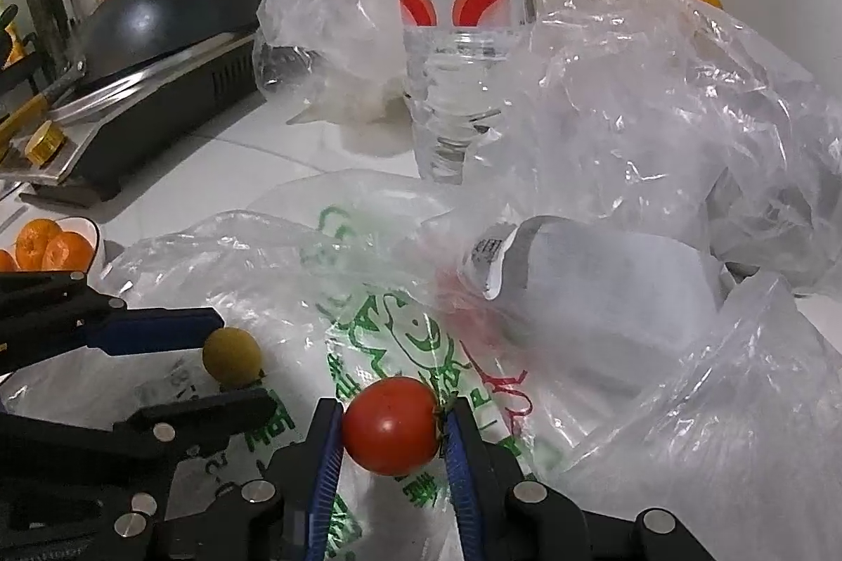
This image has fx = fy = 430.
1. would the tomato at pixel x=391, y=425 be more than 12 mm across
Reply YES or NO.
YES.
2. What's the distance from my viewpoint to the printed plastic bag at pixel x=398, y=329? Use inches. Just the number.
6.7
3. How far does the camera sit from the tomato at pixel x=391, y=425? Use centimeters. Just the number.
10.7
